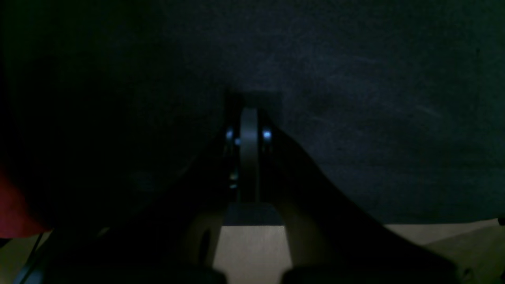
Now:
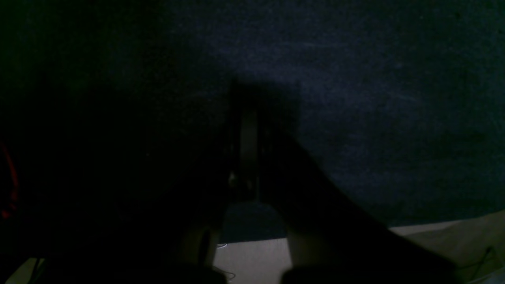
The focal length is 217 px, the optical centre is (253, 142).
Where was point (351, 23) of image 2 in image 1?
[392, 47]
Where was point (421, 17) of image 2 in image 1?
[446, 49]
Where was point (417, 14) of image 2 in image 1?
[443, 46]
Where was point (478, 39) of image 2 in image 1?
[488, 72]
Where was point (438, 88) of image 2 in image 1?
[452, 107]
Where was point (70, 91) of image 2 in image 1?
[146, 74]
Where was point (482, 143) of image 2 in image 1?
[480, 158]
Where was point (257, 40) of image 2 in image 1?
[314, 50]
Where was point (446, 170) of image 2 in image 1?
[449, 178]
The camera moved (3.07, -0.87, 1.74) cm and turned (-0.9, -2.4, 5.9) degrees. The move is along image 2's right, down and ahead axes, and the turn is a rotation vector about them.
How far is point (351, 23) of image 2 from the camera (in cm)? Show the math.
Same point in image 1: (392, 47)
Lens distortion: small
Corrected for the turn = (392, 47) rotated by (0.9, 2.4, -5.9) degrees = (395, 25)
Disparity in x = 395 - 351 = 44 px
Pixels from centre = 395 - 253 = 142 px
Depth = (focal length × move right - pixels from centre × move ahead) / disparity = (217 × 3.07 - 142 × 1.74) / 44 = (666.19 - 247.08) / 44 = 419.11 / 44 = 9.5 cm
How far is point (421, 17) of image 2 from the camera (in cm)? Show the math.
Same point in image 1: (446, 49)
Lens distortion: small
Corrected for the turn = (446, 49) rotated by (0.9, 2.4, -5.9) degrees = (453, 20)
Disparity in x = 453 - 421 = 32 px
Pixels from centre = 453 - 253 = 200 px
Depth = (focal length × move right - pixels from centre × move ahead) / disparity = (217 × 3.07 - 200 × 1.74) / 32 = (666.19 - 348) / 32 = 318.19 / 32 = 9.9 cm
